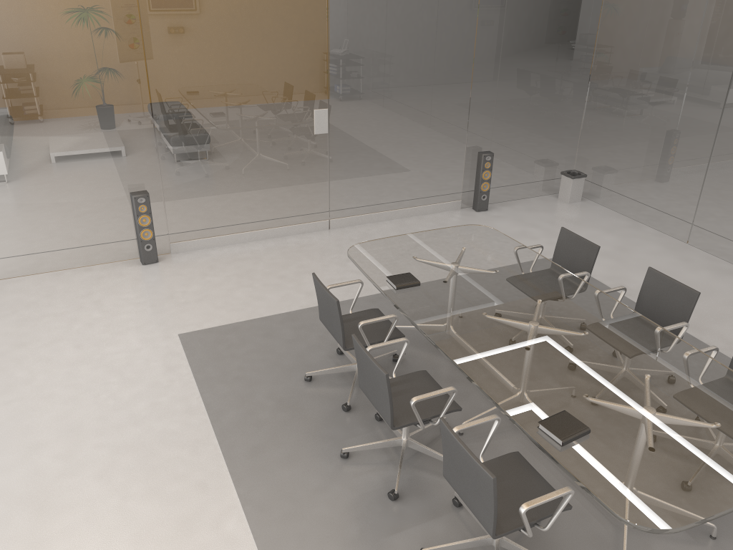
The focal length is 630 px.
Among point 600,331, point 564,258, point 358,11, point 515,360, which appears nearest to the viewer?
point 515,360

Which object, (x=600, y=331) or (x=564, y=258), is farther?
(x=564, y=258)

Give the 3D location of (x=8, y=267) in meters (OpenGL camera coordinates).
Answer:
(-3.26, 0.07, -5.78)

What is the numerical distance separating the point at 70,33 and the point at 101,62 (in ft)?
1.02

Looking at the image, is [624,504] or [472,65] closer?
[624,504]

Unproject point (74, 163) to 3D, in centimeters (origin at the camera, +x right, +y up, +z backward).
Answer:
(-260, 99, -566)

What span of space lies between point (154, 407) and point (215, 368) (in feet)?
1.77

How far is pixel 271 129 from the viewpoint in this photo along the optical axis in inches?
247

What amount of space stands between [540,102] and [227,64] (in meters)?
3.75

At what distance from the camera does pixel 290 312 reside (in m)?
5.36

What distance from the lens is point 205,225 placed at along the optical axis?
6.40 metres

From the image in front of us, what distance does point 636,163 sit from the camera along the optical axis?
730cm

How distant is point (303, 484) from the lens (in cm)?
362

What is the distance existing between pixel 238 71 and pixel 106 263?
223 centimetres

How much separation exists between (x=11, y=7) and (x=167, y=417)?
11.4 ft

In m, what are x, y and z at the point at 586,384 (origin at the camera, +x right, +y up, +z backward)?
(1.15, -0.57, -3.31)

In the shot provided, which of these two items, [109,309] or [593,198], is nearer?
[109,309]

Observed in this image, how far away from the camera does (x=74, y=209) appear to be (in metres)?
5.82

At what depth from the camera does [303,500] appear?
11.5 feet

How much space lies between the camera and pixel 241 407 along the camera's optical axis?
422cm

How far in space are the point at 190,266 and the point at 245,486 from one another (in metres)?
3.01

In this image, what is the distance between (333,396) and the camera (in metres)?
4.35

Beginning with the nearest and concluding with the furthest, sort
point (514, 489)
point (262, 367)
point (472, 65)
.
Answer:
point (514, 489) < point (262, 367) < point (472, 65)
